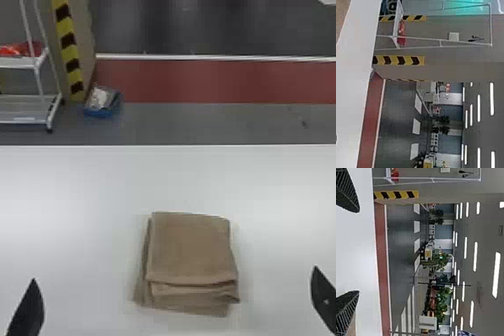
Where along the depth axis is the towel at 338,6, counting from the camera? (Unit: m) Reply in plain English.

The depth is 0.40 meters.

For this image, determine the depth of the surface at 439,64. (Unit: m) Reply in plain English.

That's 2.45 meters.

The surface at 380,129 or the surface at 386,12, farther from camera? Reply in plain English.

The farther one is the surface at 380,129.

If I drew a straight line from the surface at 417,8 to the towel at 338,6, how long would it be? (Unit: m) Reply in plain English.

That's roughly 2.46 meters.

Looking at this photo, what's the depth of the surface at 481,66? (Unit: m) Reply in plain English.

I'd say 2.41 meters.

